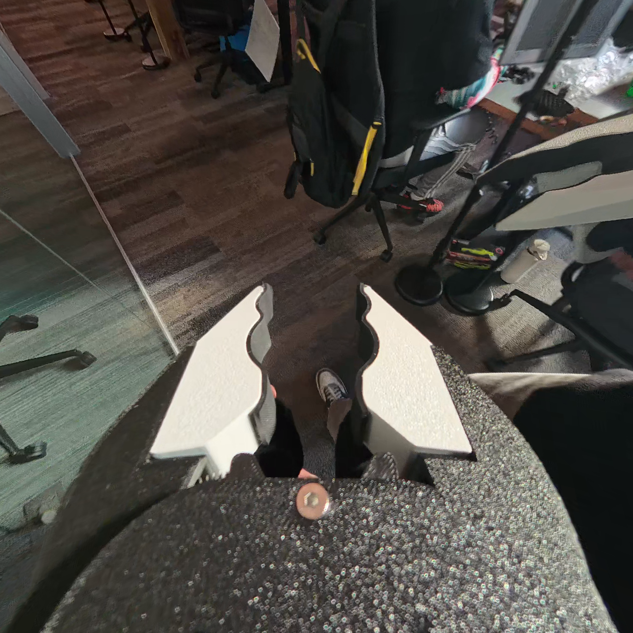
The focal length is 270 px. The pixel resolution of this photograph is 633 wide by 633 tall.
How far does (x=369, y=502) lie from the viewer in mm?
49

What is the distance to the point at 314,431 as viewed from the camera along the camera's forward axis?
3.557 feet

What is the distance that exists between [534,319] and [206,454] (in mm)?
1685

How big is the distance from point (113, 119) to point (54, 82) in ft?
3.279

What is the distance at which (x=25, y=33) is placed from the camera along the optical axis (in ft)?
9.899

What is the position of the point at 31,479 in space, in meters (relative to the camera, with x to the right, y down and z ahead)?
(-1.075, 0.615, 1.003)

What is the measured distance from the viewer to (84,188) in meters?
1.783

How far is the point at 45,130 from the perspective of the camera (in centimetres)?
178.0

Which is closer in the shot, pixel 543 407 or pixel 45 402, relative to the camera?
pixel 543 407

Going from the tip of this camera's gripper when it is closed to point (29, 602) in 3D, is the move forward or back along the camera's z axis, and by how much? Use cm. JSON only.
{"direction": "back", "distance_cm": 11.1}

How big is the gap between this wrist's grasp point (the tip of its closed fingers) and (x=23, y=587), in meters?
1.488

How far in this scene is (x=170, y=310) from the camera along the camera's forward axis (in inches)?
53.02

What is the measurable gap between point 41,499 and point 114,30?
447.7cm

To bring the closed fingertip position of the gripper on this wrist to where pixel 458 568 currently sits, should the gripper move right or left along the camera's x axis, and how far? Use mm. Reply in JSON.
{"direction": "right", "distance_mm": 22}

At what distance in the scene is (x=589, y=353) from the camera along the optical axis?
42.31 inches

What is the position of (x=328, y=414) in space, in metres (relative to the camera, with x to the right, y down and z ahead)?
(0.051, 0.405, 1.098)

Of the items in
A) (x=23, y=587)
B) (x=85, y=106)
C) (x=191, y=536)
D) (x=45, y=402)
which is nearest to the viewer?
(x=191, y=536)

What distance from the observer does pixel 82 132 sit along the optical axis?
6.848 feet

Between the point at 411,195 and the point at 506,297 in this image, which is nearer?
the point at 506,297

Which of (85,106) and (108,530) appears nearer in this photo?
(108,530)

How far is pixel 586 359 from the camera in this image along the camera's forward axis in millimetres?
1230

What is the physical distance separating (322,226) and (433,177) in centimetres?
65.3

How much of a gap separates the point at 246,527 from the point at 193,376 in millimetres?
47

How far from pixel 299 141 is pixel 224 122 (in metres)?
1.557

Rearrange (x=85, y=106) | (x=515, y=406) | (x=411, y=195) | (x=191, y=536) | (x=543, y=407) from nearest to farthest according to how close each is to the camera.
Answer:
1. (x=191, y=536)
2. (x=543, y=407)
3. (x=515, y=406)
4. (x=411, y=195)
5. (x=85, y=106)

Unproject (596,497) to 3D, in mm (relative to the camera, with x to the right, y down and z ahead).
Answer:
(207, 134, 197)

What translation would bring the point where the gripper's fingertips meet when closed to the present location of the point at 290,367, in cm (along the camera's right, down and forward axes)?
(-11.6, 24.8, 105.6)
